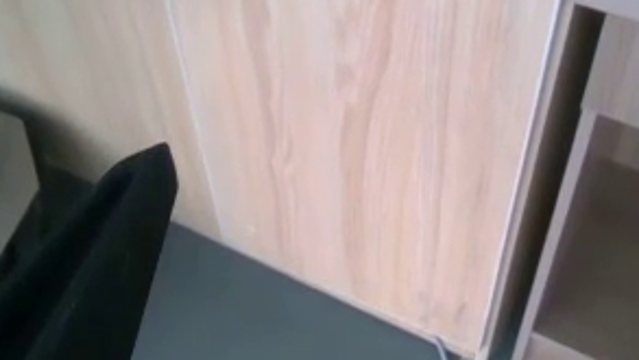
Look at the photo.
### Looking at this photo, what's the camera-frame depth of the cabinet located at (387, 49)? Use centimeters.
The cabinet located at (387, 49) sits about 72.1 cm away.

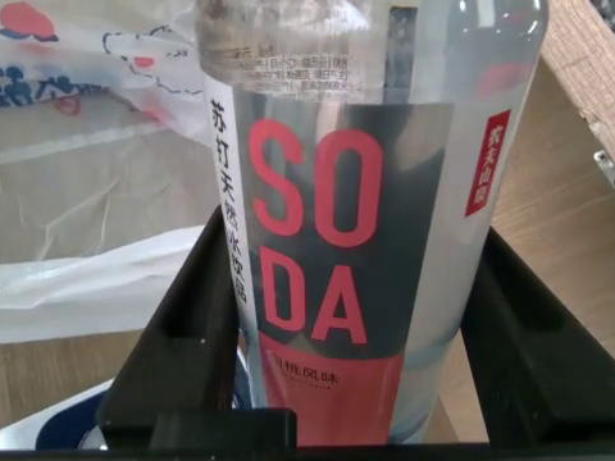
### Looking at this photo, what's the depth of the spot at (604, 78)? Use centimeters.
The spot at (604, 78) sits about 15.5 cm away.

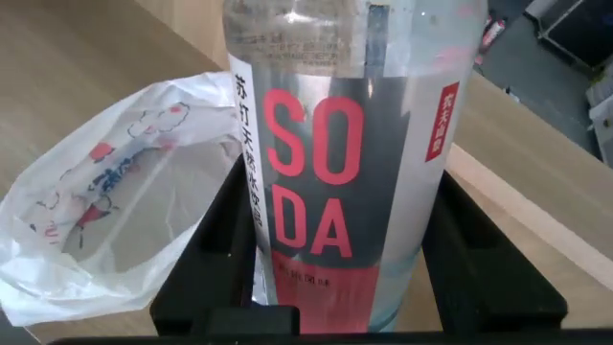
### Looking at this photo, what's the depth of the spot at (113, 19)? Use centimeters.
The spot at (113, 19) sits about 59.7 cm away.

